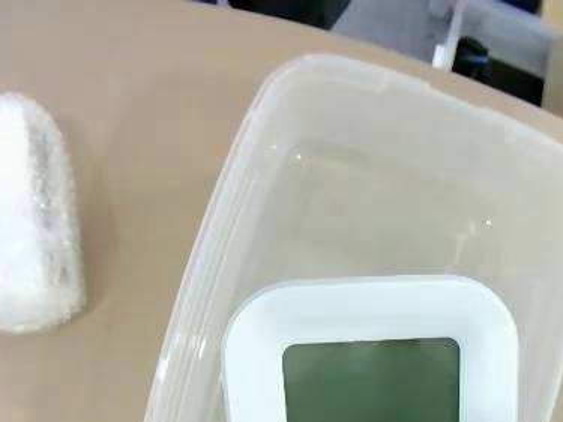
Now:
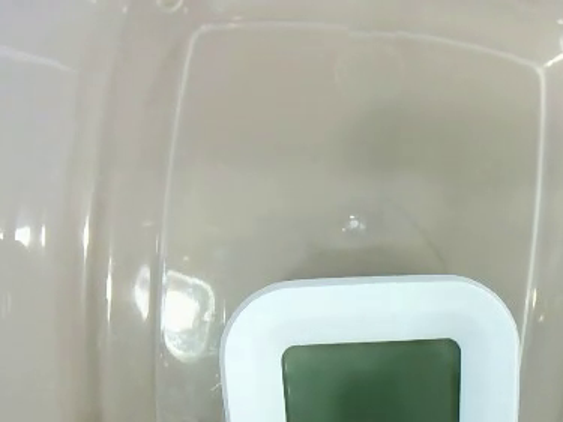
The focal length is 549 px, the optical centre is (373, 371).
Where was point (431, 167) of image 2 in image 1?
[404, 271]
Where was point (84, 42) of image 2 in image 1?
[266, 174]
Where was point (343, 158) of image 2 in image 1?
[369, 260]
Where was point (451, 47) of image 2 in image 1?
[423, 220]
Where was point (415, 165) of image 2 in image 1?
[398, 269]
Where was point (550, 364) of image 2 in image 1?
hidden
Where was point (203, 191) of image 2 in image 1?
[307, 259]
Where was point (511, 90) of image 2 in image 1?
[445, 244]
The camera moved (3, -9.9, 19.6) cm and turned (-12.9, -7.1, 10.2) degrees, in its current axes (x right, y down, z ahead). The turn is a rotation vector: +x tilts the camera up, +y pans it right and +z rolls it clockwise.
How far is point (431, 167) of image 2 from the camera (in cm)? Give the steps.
Match in image 1: (404, 271)
Lens distortion: too large to triangulate
Estimated depth ≈ 15.8 cm
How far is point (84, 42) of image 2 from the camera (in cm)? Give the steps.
Match in image 1: (266, 174)
Lens distortion: too large to triangulate
Estimated depth ≈ 13.5 cm
